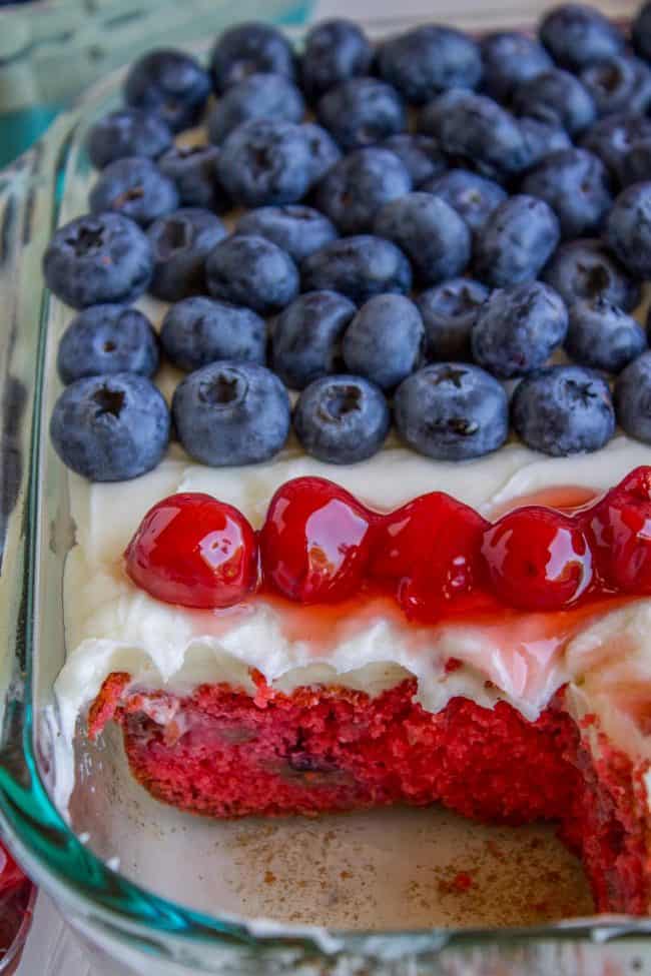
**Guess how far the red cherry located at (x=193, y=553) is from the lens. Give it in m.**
Approximately 0.262 meters.

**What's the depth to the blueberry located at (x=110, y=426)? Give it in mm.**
I'd say 279 millimeters.

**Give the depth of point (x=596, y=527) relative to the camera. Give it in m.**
0.265 meters, roughly.

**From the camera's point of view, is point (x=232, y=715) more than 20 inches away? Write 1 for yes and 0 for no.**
0

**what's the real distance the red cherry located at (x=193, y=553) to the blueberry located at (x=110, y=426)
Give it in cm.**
Estimated: 2.9 centimeters.

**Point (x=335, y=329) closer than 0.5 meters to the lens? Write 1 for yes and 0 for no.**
1

